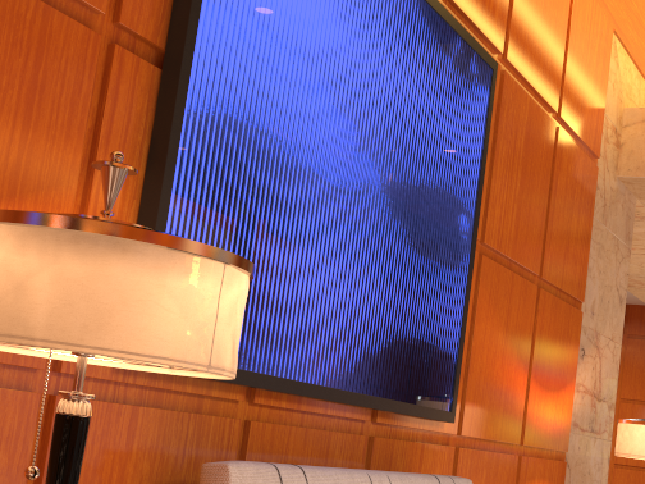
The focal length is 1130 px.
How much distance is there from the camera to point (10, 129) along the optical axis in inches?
92.4

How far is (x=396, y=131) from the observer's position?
12.4 ft

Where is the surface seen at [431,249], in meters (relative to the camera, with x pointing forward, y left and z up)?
(4.09, -0.40, -0.03)

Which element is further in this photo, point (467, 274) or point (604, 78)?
point (604, 78)

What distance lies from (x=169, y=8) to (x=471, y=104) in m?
1.83

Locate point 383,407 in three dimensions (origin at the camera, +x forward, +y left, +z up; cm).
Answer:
(377, -20, -56)

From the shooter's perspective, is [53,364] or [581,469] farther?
[581,469]

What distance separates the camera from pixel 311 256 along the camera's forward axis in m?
3.33

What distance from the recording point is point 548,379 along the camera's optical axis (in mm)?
5528

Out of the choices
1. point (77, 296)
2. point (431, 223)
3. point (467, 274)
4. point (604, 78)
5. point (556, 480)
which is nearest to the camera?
point (77, 296)

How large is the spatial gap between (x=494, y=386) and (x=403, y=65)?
65.8 inches

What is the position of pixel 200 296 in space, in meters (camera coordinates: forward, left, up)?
(1.56, 0.17, -0.07)

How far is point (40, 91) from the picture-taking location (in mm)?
2416

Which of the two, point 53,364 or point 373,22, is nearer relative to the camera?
point 53,364

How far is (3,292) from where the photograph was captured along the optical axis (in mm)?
1487

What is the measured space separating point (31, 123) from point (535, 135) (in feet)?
10.6

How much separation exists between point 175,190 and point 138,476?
70 cm

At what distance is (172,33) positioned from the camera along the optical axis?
2773 mm

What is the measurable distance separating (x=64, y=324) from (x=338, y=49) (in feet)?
6.88

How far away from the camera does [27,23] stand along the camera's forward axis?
238 cm

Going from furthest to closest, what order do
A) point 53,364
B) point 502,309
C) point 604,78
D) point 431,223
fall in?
point 604,78 → point 502,309 → point 431,223 → point 53,364

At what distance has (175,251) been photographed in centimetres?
153

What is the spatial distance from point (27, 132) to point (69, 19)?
0.28 m
